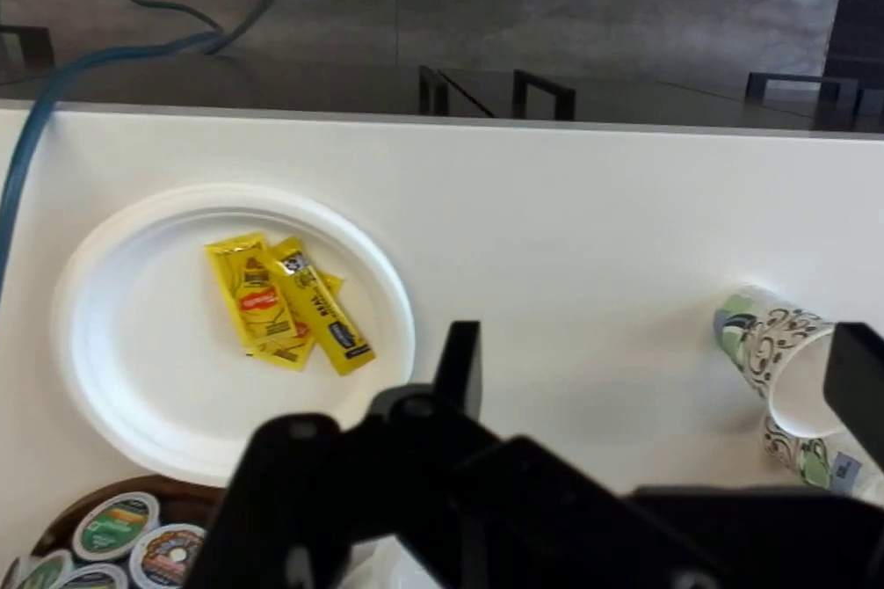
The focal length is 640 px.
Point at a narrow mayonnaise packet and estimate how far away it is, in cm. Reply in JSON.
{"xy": [337, 335], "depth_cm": 45.6}
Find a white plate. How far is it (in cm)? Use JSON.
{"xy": [165, 385], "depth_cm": 45.3}
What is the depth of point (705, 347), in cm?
53.7
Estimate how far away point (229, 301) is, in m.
0.436
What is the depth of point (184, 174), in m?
0.408
